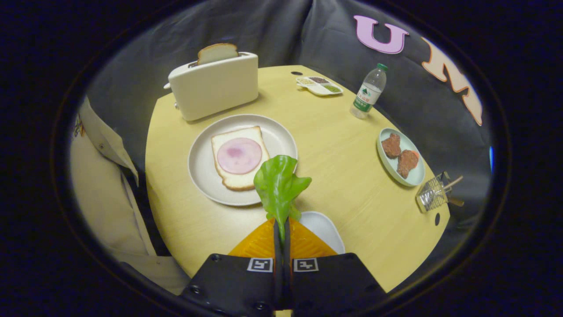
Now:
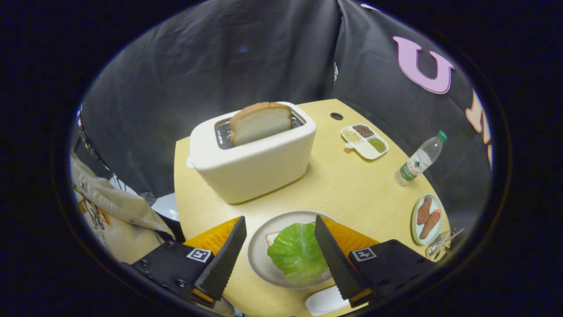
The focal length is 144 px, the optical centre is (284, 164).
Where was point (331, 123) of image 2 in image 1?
[290, 76]
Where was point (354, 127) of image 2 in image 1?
[310, 77]
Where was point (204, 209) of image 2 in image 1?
[170, 133]
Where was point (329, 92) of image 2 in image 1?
[295, 62]
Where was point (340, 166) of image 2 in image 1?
[291, 99]
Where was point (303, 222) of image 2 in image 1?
[247, 127]
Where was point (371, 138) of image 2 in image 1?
[326, 84]
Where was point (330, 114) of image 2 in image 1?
[291, 72]
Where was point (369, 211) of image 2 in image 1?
[320, 129]
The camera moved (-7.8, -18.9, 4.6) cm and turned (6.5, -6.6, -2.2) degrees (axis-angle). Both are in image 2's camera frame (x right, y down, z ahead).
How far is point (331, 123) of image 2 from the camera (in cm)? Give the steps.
Same point in image 1: (290, 76)
Lens distortion: too large to triangulate
Depth by eye: about 50.6 cm
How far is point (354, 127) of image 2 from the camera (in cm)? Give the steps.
Same point in image 1: (310, 77)
Lens distortion: too large to triangulate
Depth by eye: about 47.4 cm
